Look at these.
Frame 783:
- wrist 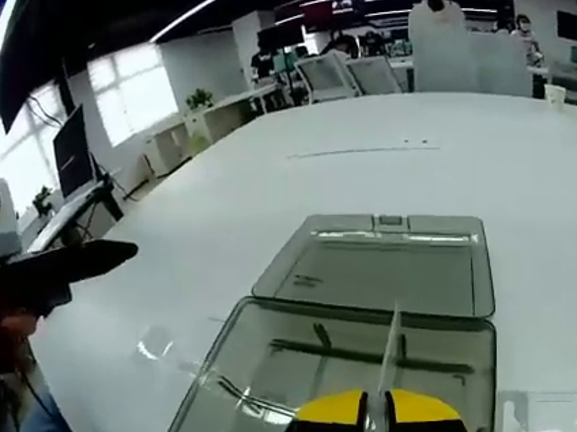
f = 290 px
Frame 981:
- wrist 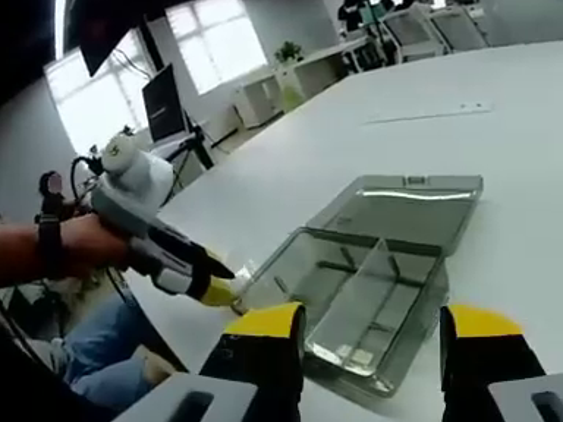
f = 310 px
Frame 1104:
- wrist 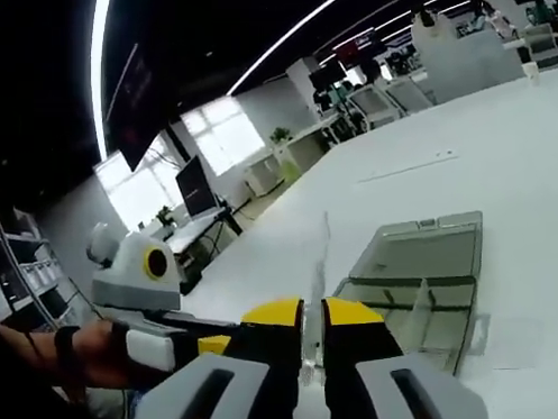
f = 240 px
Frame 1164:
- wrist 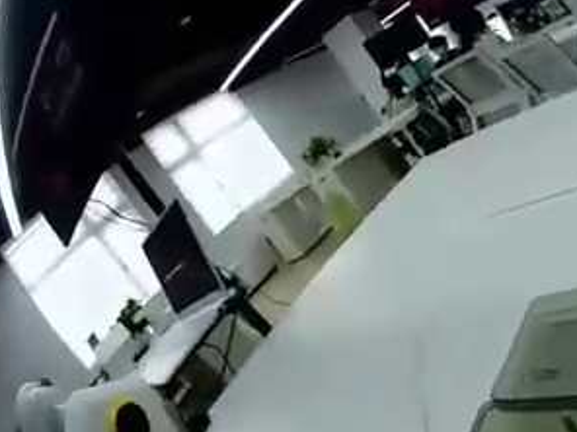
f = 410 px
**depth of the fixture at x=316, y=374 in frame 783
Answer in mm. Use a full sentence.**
The distance from the camera to the fixture at x=316, y=374 in frame 783 comes out to 173 mm.

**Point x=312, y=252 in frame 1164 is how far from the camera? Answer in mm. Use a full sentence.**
By my estimate, point x=312, y=252 in frame 1164 is 4925 mm from the camera.

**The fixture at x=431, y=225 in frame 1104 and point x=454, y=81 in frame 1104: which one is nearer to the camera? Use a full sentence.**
When the fixture at x=431, y=225 in frame 1104 and point x=454, y=81 in frame 1104 are compared by distance to the camera, the closer is the fixture at x=431, y=225 in frame 1104.

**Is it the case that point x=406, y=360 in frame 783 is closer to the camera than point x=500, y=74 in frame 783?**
yes

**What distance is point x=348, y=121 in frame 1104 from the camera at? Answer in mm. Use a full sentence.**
From where the picture was taken, point x=348, y=121 in frame 1104 is about 4221 mm away.

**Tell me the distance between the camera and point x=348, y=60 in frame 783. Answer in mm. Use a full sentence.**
Point x=348, y=60 in frame 783 has a depth from the camera of 1804 mm.

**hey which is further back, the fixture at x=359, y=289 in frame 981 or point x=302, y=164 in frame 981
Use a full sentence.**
From the camera's viewpoint, the farther of the fixture at x=359, y=289 in frame 981 and point x=302, y=164 in frame 981 is point x=302, y=164 in frame 981.

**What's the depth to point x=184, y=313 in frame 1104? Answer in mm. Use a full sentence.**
The estimated depth of point x=184, y=313 in frame 1104 from the camera is 193 mm.

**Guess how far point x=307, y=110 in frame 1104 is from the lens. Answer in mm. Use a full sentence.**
Point x=307, y=110 in frame 1104 has a depth from the camera of 5912 mm.

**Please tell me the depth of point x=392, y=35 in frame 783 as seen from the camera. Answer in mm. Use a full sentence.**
By my estimate, point x=392, y=35 in frame 783 is 4383 mm from the camera.

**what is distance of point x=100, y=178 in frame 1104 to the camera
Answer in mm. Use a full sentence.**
Along the camera's viewing axis, point x=100, y=178 in frame 1104 is 3711 mm out.

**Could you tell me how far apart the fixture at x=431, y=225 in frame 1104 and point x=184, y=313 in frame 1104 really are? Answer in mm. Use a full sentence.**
A straight line from the fixture at x=431, y=225 in frame 1104 to point x=184, y=313 in frame 1104 would be 319 mm long.

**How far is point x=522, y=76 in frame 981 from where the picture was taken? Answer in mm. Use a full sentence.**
In camera coordinates, point x=522, y=76 in frame 981 has a depth of 489 mm.

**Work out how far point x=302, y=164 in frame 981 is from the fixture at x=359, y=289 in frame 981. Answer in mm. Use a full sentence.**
A string stretched from point x=302, y=164 in frame 981 to the fixture at x=359, y=289 in frame 981 would measure 406 mm.

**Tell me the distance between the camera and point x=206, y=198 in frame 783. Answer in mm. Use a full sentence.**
The depth at point x=206, y=198 in frame 783 is 542 mm.

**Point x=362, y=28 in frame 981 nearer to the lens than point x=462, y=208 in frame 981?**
no

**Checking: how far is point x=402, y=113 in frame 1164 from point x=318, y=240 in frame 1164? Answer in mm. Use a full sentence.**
The 3D distance between point x=402, y=113 in frame 1164 and point x=318, y=240 in frame 1164 comes to 1859 mm.

